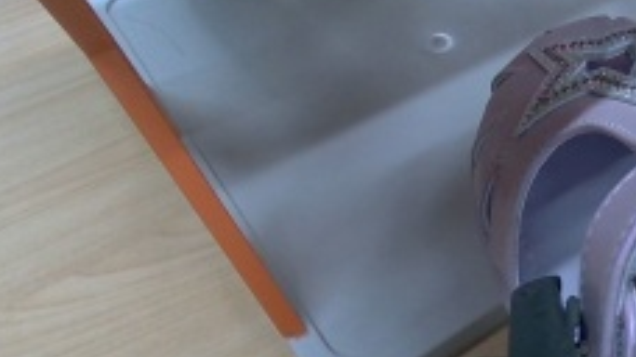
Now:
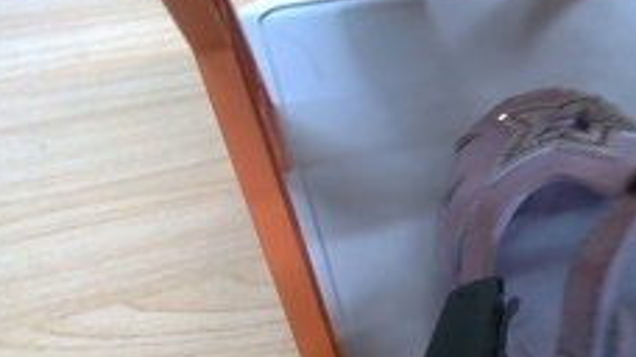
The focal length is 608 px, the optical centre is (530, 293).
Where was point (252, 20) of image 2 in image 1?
[102, 10]
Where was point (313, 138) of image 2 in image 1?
[192, 106]
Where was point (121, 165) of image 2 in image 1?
[27, 166]
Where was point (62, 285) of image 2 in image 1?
[17, 272]
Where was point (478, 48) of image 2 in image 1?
out of view
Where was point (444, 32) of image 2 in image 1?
out of view
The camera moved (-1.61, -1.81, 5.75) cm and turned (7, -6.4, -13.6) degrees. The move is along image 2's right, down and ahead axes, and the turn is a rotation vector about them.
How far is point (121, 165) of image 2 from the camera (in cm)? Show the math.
Match in image 1: (27, 166)
Lens distortion: too large to triangulate
Depth ≈ 21.4 cm
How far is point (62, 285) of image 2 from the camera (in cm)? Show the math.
Match in image 1: (17, 272)
Lens distortion: too large to triangulate
Depth ≈ 18.1 cm
